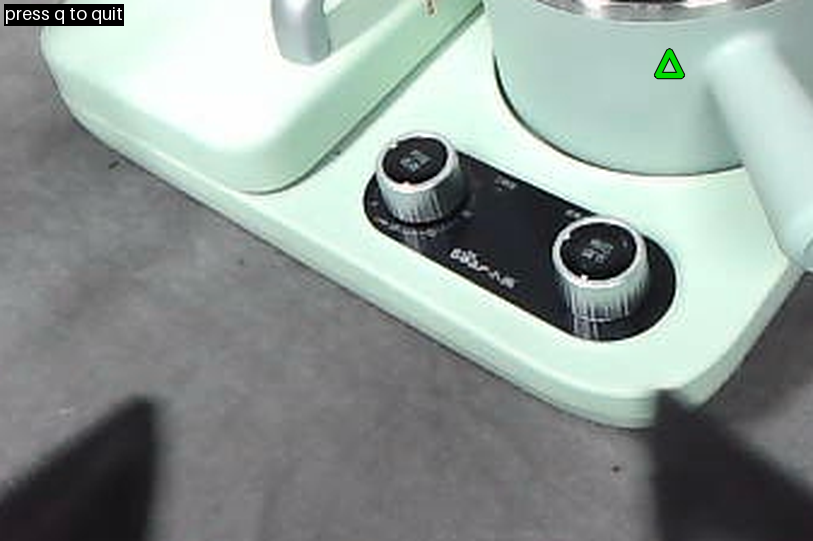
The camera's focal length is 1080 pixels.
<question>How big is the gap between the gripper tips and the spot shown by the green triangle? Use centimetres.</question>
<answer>27.6</answer>
